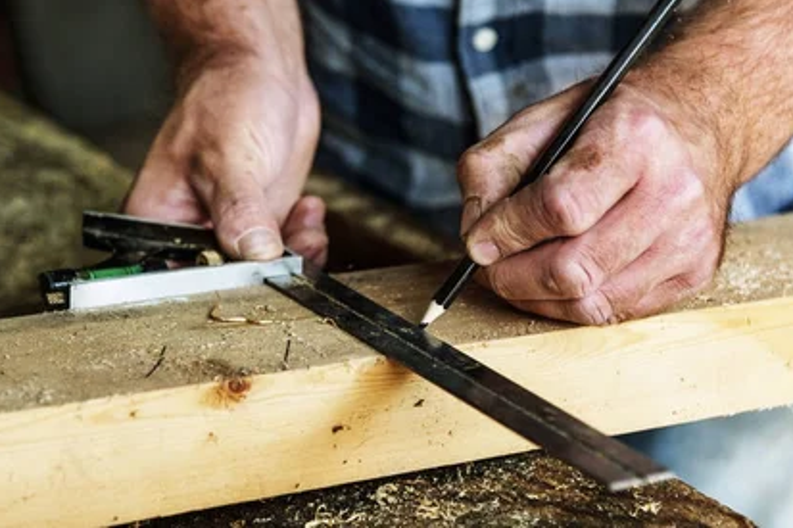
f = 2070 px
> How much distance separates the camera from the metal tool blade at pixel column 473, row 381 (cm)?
77.0 cm
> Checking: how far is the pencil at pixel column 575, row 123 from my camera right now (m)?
0.833 m
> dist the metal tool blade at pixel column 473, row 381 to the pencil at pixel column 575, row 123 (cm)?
12.6 cm
